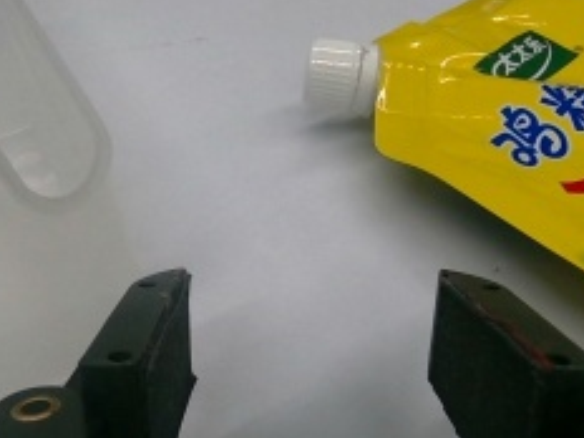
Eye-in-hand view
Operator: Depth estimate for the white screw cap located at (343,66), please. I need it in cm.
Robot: 16.0 centimetres
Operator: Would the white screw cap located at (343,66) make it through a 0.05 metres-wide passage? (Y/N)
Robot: Y
